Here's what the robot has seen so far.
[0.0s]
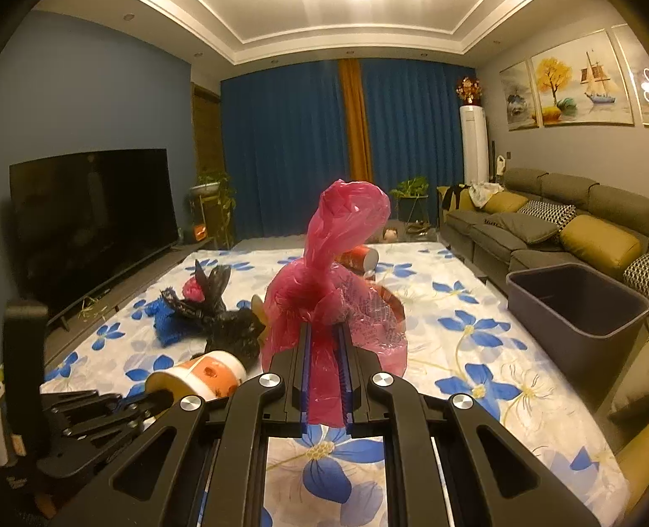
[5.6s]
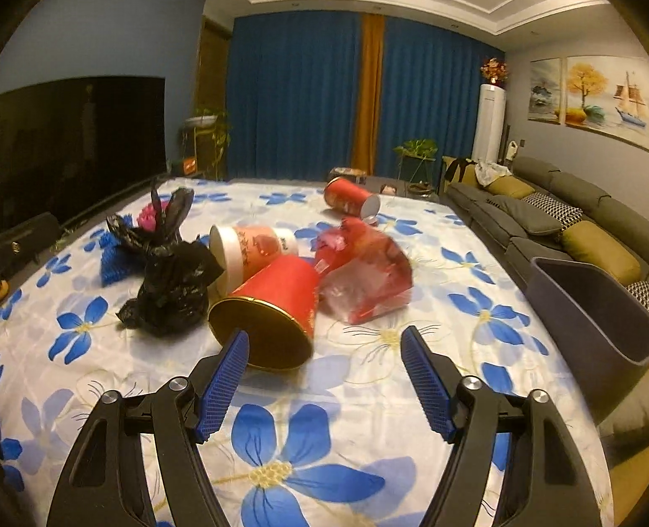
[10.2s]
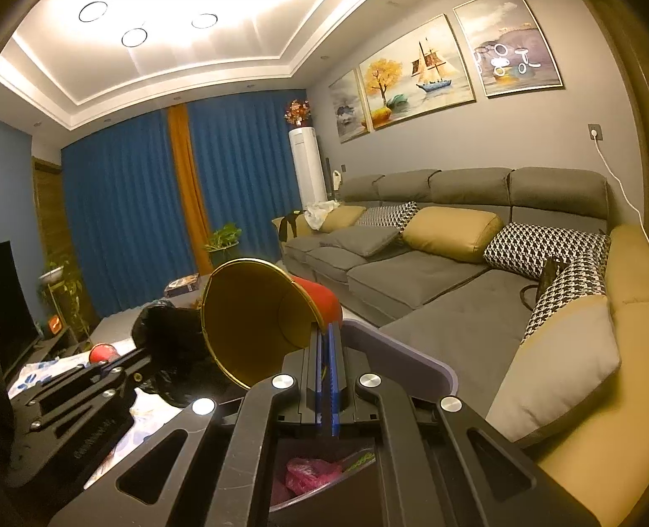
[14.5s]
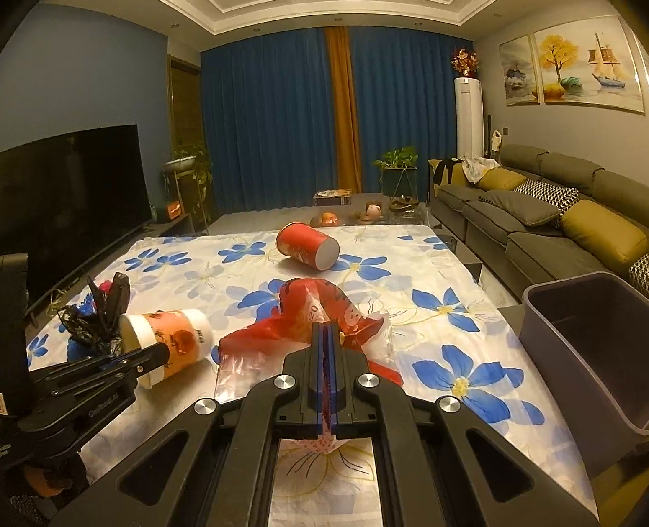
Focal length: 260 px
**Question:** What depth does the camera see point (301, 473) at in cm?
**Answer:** 14

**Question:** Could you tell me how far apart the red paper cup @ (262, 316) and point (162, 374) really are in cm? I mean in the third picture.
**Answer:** 8

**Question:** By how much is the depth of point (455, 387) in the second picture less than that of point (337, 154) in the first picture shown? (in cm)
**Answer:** 316

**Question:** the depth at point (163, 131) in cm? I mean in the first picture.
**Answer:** 191

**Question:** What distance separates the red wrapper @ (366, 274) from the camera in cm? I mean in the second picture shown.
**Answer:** 26

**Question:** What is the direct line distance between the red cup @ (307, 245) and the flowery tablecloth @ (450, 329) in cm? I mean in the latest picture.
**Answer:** 24

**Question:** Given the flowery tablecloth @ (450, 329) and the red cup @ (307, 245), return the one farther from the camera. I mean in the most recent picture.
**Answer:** red cup

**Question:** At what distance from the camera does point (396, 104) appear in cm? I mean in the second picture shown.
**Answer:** 275

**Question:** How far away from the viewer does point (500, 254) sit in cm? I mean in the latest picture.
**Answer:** 135

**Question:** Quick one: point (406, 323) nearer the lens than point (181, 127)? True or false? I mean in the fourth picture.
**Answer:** True

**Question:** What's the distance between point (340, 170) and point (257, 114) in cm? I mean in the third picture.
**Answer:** 142

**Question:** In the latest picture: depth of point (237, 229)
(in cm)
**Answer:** 278

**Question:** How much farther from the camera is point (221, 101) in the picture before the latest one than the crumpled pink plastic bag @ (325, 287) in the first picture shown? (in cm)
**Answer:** 271

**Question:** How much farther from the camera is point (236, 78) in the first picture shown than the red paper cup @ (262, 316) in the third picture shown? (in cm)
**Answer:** 275

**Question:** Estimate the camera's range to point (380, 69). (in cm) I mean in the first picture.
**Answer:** 275

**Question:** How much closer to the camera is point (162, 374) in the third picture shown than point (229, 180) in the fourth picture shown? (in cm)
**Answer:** 310

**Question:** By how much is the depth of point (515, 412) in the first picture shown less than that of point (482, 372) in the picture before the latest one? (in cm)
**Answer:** 37

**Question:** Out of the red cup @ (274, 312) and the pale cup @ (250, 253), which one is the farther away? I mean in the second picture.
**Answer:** pale cup

